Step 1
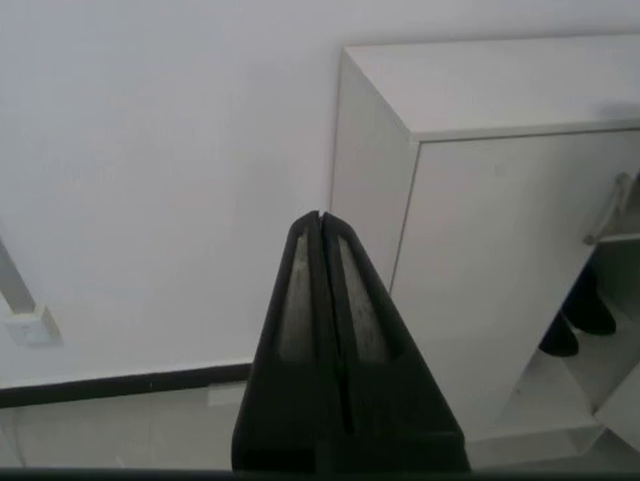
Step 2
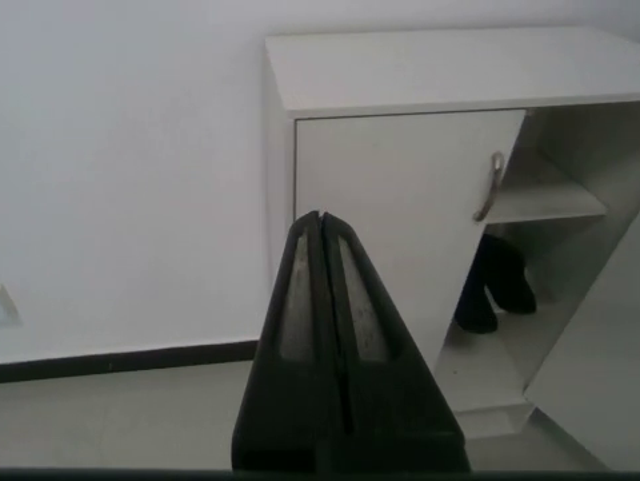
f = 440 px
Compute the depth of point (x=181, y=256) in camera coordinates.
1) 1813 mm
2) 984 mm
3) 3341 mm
2
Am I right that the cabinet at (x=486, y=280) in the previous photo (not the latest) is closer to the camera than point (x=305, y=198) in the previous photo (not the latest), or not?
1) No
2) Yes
2
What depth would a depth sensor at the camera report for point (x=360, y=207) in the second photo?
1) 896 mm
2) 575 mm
2
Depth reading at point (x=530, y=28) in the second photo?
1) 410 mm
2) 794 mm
2
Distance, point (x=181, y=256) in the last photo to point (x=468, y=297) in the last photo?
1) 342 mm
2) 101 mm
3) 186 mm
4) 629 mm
4
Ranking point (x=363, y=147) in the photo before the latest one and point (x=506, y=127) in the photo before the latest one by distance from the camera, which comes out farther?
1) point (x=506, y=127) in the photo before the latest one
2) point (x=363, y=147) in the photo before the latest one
2
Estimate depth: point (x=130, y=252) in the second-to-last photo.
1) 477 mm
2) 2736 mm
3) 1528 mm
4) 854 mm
4
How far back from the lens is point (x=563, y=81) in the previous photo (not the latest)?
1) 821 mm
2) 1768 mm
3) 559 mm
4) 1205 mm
3
